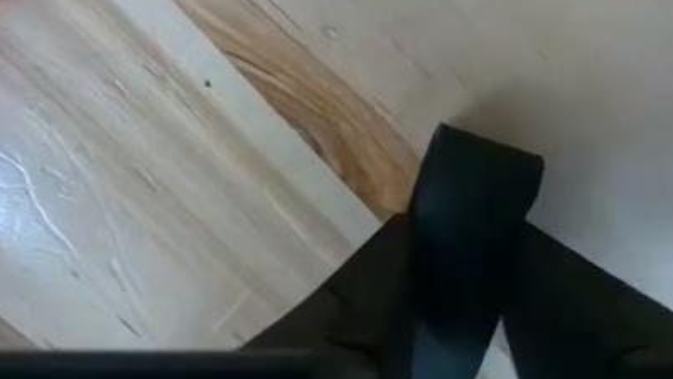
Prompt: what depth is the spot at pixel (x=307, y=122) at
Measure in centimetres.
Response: Approx. 9.3 centimetres

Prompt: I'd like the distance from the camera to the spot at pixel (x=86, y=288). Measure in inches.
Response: Approx. 4.7 inches

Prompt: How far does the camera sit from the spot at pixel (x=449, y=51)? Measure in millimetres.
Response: Approx. 82 millimetres

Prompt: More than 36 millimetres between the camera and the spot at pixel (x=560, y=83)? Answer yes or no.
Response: Yes

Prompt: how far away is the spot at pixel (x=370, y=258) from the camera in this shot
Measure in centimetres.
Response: Approx. 8.5 centimetres

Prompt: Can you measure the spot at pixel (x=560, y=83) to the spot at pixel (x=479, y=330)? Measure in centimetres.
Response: Approx. 4.2 centimetres

